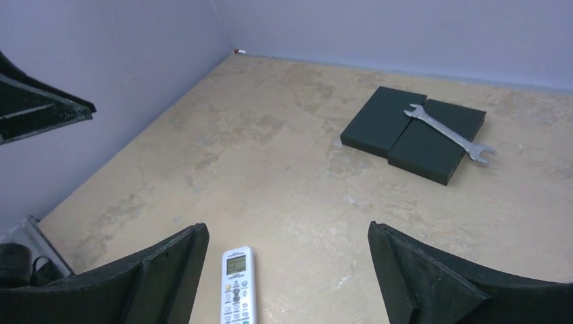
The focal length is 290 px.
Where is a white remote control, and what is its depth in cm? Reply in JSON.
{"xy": [237, 275], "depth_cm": 43.0}
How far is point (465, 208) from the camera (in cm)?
42.5
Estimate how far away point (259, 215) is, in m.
0.515
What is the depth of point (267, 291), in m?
0.424
